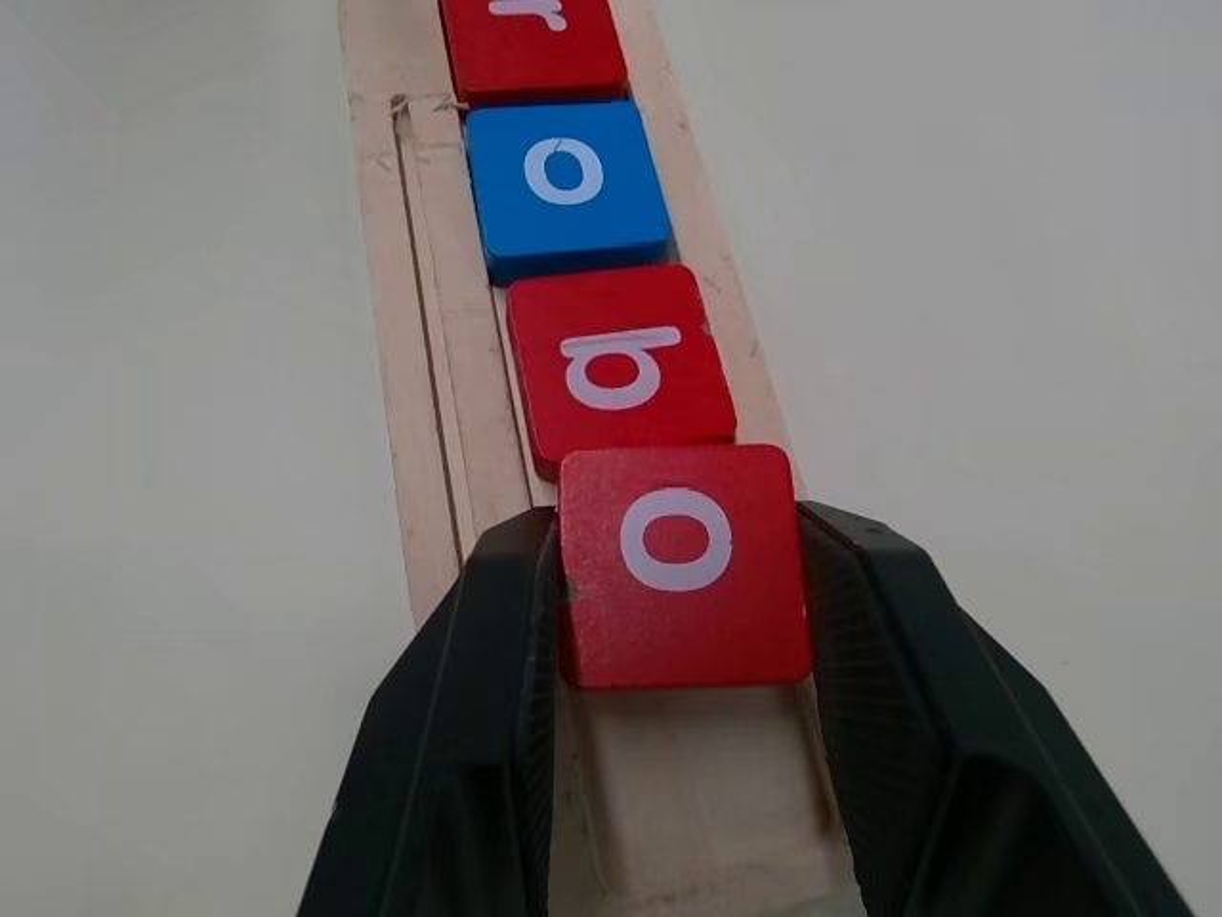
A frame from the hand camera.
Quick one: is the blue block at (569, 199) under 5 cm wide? yes
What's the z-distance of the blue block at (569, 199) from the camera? 12.5 cm from the camera.
